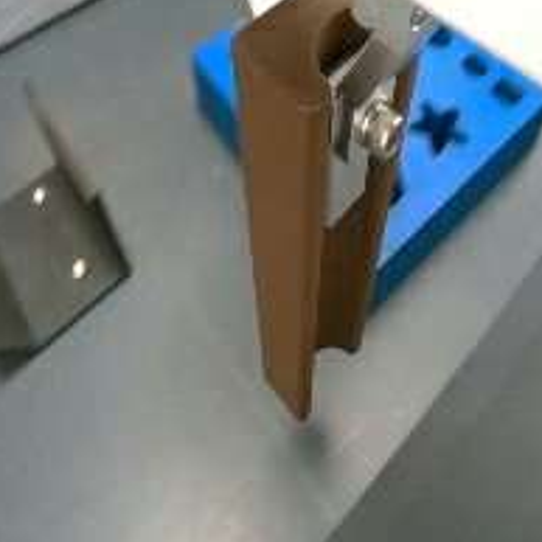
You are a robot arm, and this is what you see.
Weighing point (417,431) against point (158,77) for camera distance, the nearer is point (417,431).
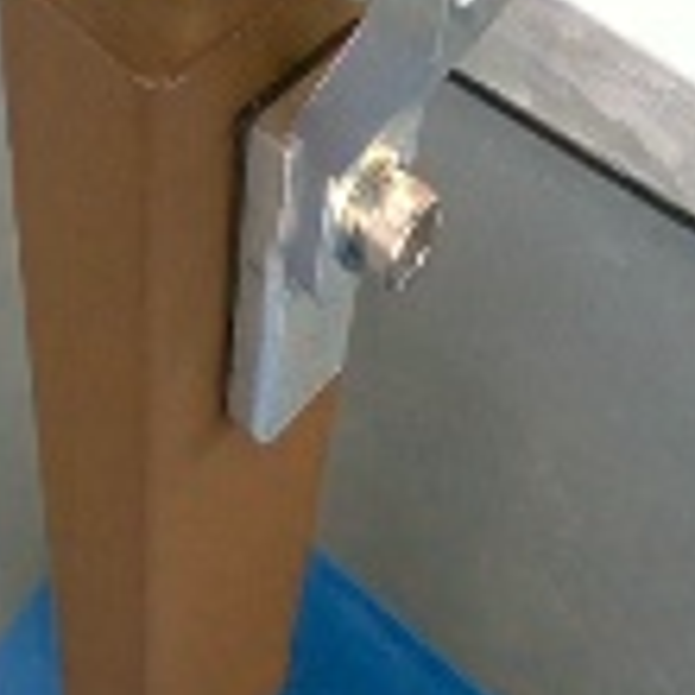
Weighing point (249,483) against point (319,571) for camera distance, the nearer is point (249,483).
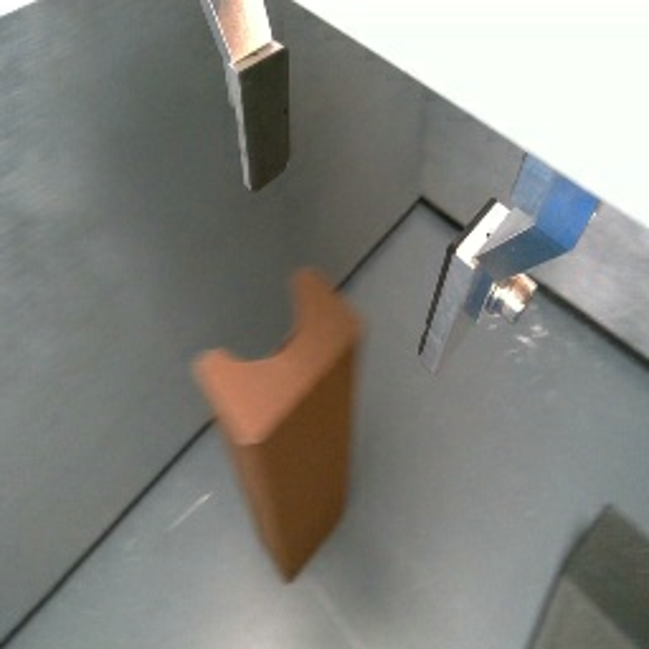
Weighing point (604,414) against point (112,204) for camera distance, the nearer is point (112,204).
